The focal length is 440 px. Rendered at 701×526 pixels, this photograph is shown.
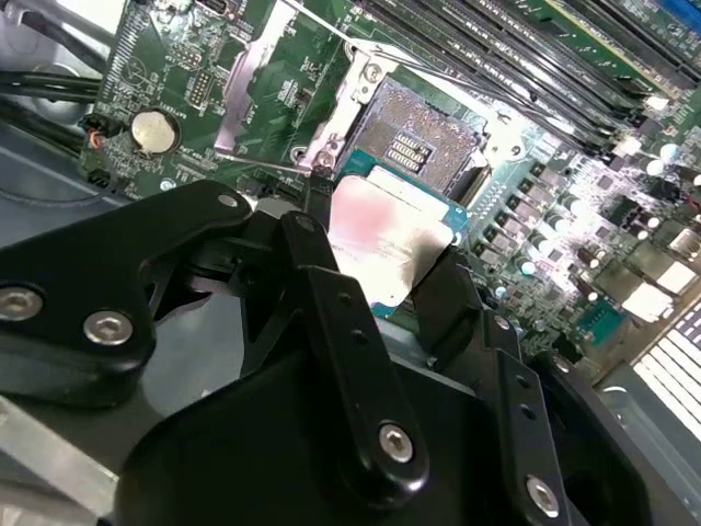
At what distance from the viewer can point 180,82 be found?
20.2 cm

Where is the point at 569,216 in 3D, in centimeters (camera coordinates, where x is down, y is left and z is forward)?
(-2.4, -12.0, 23.6)

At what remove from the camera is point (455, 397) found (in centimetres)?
8.6

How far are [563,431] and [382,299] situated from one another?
0.246ft

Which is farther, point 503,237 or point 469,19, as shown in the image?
point 503,237

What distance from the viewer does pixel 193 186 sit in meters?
0.103

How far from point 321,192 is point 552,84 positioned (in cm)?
14.2

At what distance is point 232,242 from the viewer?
98mm

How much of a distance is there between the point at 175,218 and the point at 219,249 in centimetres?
1.2

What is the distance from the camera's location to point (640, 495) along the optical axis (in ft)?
0.256

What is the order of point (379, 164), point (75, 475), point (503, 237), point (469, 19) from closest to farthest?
1. point (75, 475)
2. point (379, 164)
3. point (469, 19)
4. point (503, 237)

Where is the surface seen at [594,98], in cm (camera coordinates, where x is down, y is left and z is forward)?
(-7.8, -11.8, 20.6)

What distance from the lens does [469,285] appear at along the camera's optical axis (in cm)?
13.4

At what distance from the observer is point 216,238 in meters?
0.097

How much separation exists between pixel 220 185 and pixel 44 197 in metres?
0.134

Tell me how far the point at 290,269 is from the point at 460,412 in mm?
45

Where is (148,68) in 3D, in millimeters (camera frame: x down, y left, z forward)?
(-89, 93, 199)

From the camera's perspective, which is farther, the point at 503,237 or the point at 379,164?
the point at 503,237

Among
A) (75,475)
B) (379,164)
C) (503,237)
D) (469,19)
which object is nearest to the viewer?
(75,475)

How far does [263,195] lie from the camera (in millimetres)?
218

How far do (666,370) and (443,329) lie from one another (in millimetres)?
167

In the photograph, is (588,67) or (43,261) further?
(588,67)

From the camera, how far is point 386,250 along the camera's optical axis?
14.7 centimetres
